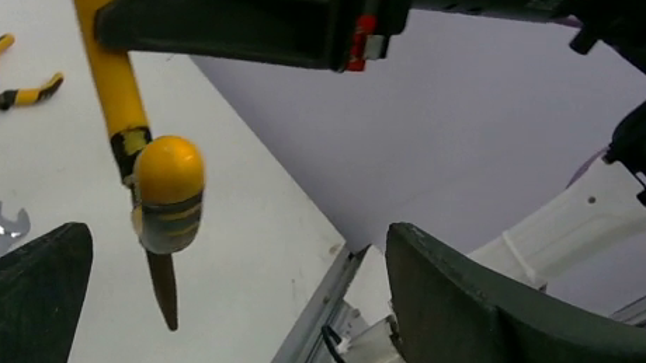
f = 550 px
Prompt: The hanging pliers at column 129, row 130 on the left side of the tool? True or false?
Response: True

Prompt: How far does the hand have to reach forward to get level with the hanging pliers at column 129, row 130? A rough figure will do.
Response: 0.05 meters

